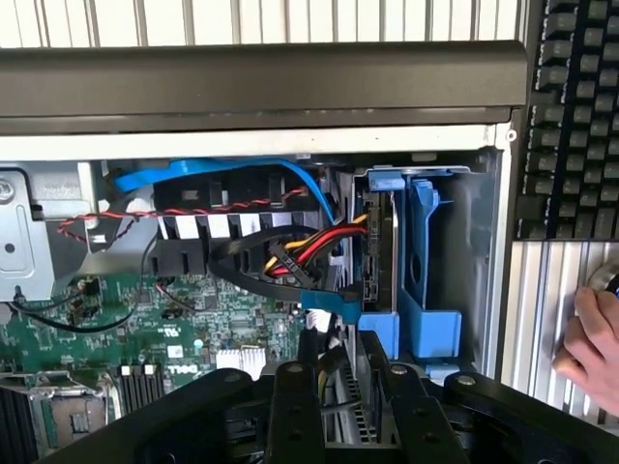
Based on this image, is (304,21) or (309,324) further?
(304,21)

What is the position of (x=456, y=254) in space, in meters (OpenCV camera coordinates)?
(0.091, 0.012, 0.235)

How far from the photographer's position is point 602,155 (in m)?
0.31

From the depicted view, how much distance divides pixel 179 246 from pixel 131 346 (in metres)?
0.15

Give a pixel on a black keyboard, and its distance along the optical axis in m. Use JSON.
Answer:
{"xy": [575, 107], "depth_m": 0.301}

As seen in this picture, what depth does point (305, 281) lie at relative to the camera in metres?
0.16

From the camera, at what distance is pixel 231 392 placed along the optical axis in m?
0.09

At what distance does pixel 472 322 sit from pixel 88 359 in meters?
0.33

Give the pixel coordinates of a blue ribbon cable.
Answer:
(182,169)

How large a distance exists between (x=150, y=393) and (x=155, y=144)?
27.6cm

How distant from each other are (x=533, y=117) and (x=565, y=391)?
0.29 metres

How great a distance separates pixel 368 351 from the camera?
12.9cm

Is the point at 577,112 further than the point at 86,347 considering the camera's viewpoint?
No

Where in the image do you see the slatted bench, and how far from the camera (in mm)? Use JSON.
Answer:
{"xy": [556, 291], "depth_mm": 376}

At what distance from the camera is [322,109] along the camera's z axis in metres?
0.17

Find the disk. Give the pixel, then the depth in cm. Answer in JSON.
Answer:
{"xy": [379, 246], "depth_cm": 19.6}

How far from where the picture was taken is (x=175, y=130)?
0.17 m

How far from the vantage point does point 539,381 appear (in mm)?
393

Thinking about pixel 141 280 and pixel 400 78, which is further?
pixel 141 280

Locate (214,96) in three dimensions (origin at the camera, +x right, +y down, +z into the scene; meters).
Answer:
(-0.041, -0.060, 0.163)

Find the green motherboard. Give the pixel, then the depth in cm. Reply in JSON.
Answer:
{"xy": [146, 330], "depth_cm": 34.5}

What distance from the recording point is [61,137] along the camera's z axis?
0.544 ft
